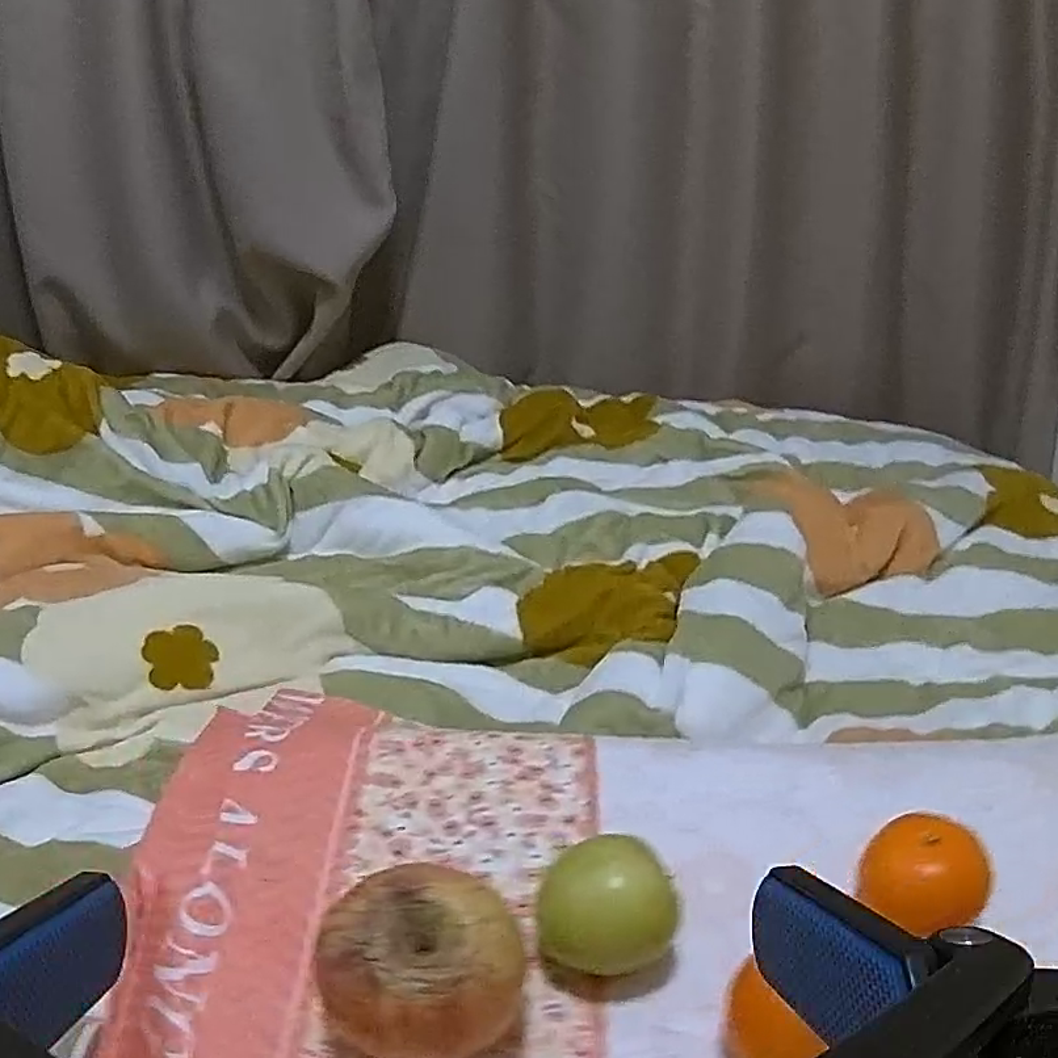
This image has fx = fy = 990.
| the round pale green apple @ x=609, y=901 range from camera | 34 cm |
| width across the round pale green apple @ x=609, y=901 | 5 cm |
